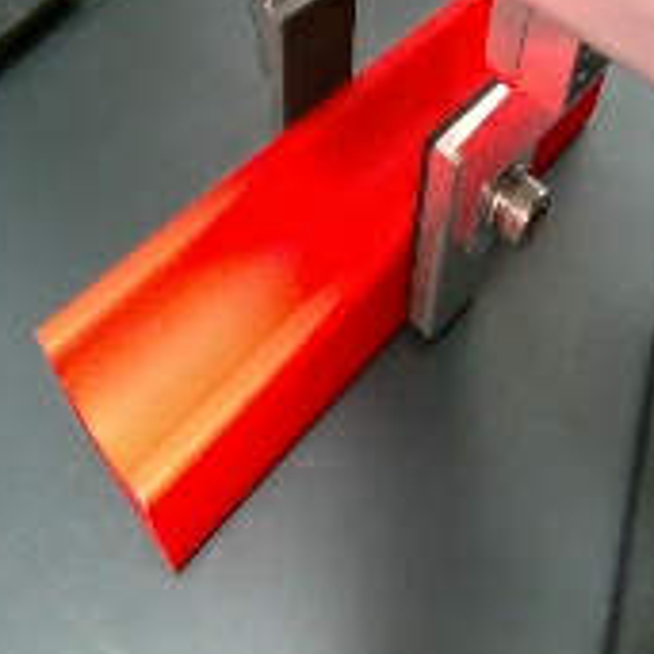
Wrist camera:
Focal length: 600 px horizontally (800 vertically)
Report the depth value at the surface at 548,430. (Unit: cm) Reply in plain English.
Somewhere near 12.8cm.
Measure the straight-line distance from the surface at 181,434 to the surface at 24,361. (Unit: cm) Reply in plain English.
That's roughly 5.1cm.
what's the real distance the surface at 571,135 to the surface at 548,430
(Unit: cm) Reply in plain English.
Around 7.7cm, point to point.
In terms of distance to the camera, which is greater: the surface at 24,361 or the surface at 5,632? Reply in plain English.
The farther one is the surface at 24,361.
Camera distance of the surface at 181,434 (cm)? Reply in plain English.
Roughly 11.5cm.
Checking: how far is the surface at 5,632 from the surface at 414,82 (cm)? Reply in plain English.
I'd say 13.9cm.
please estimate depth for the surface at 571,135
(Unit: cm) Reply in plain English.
Close to 17.2cm.
